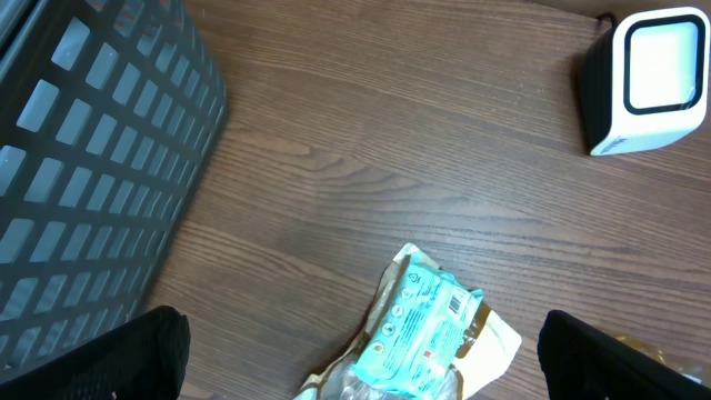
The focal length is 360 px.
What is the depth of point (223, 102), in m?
0.38
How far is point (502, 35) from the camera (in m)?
0.43
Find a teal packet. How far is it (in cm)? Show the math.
Position in the image: (406, 359)
Edge pixels: (383, 313), (456, 351)
Apparent size = √((456 - 383)² + (351 - 313)²) = 82 px
Physical size ≈ 7.6 cm
Distance from the camera = focal length · physical size / apparent size = 360 · 7.6 / 82 = 33.4 cm
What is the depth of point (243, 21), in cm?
44.5
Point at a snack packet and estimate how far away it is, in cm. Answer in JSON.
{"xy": [436, 345], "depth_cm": 33.2}
